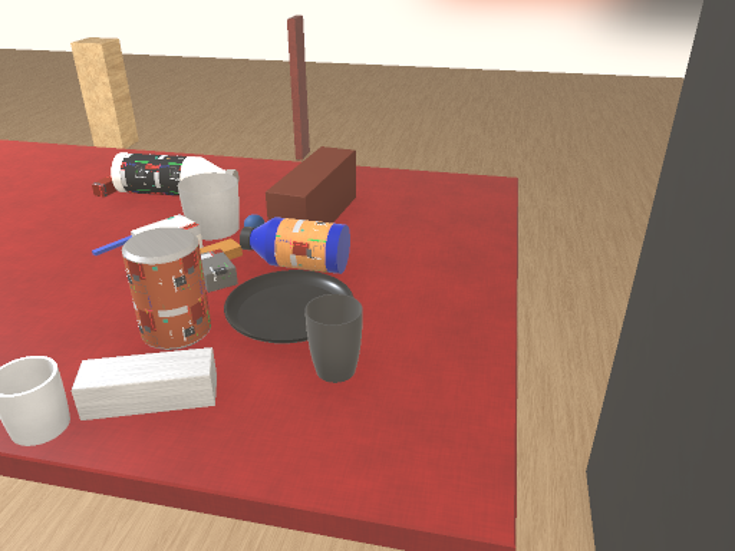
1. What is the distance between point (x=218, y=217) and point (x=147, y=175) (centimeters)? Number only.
19.6
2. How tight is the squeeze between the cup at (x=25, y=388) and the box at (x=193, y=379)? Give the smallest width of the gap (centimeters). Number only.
0.7
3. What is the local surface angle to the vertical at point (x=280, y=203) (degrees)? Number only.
0
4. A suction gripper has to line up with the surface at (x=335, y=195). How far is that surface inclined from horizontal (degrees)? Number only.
90
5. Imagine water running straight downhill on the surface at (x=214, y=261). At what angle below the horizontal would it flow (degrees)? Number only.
0
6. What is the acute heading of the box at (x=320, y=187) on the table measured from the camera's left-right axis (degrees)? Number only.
71
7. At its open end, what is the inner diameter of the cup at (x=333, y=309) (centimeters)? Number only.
5.2
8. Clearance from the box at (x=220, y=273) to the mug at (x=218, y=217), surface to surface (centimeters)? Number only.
7.5
